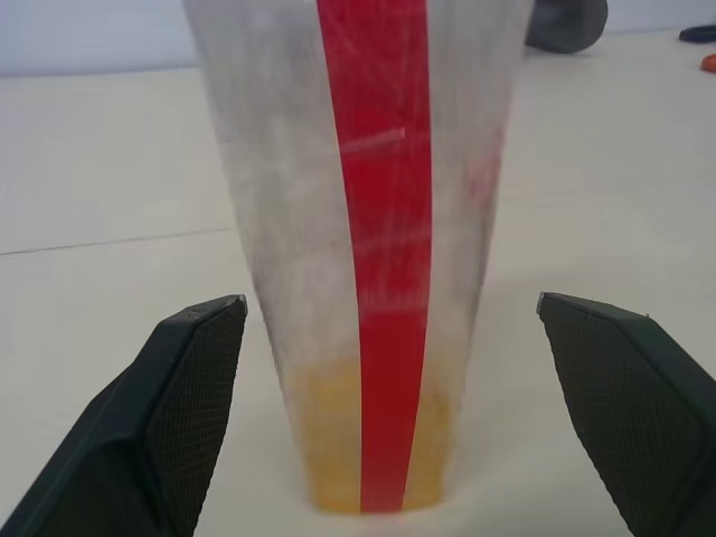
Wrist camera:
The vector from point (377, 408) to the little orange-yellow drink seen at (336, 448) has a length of 2 centimetres.
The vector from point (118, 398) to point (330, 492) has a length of 8 centimetres.
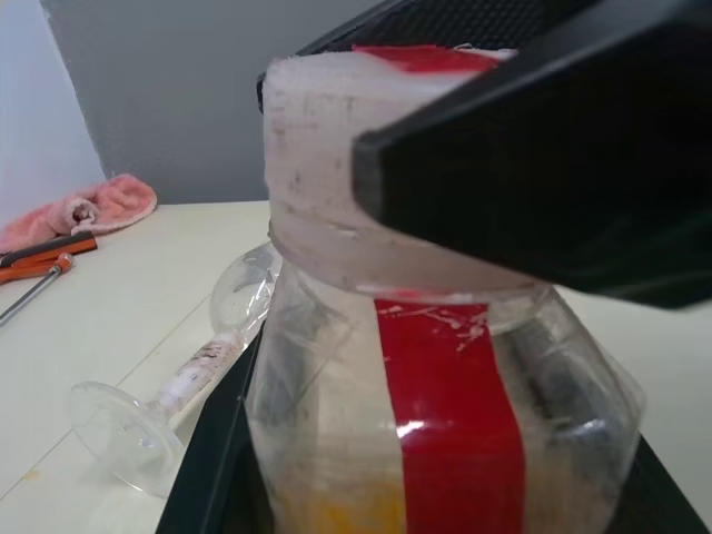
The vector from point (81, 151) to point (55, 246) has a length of 28 centimetres.
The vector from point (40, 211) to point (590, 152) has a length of 84 centimetres.
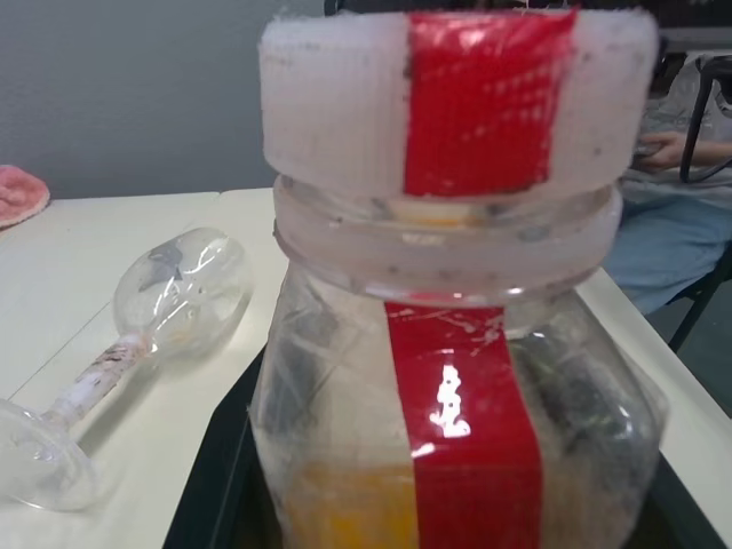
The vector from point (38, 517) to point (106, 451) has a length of 4 centimetres.
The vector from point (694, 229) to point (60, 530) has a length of 115 centimetres.
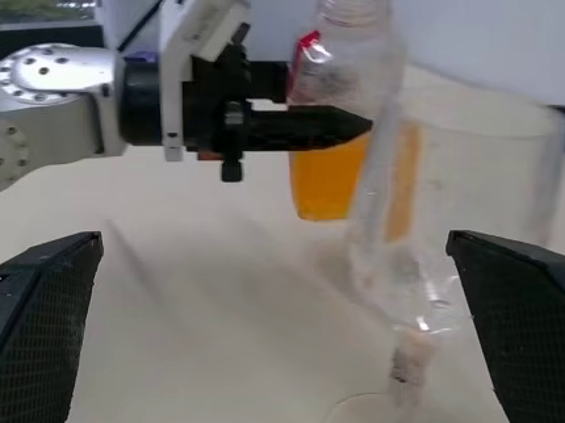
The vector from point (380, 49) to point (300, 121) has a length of 6 centimetres.
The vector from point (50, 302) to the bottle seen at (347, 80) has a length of 24 centimetres.
